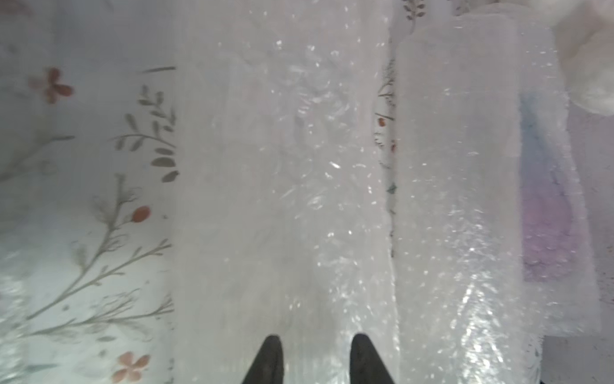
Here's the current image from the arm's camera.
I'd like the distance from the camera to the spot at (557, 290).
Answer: Depth: 0.216 metres.
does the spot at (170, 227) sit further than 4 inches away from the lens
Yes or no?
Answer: Yes
